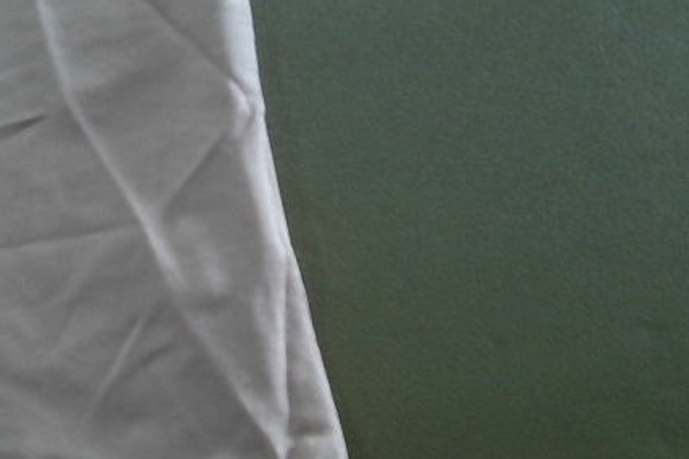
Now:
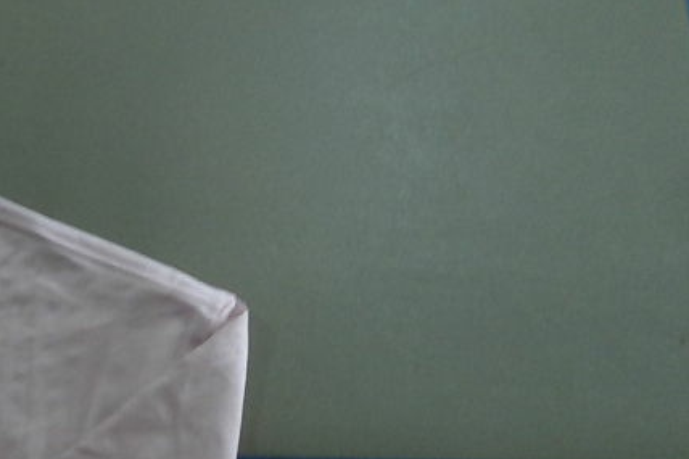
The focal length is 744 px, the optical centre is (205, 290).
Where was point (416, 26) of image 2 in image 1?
out of view
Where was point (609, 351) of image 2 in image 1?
out of view
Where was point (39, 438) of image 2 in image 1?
out of view
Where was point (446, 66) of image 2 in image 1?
out of view
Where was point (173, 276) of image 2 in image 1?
out of view
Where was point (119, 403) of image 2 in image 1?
out of view
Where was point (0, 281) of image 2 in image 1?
out of view
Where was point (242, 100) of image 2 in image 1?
out of view
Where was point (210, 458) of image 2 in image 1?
out of view
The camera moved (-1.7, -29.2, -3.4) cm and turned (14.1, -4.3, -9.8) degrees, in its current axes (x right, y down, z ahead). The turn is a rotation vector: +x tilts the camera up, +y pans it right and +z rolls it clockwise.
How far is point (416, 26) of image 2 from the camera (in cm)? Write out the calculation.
Match in image 1: out of view, so can't triangulate
Estimated depth: about 35.1 cm
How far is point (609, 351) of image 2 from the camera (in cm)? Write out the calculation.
Match in image 1: out of view, so can't triangulate
Estimated depth: about 29.2 cm
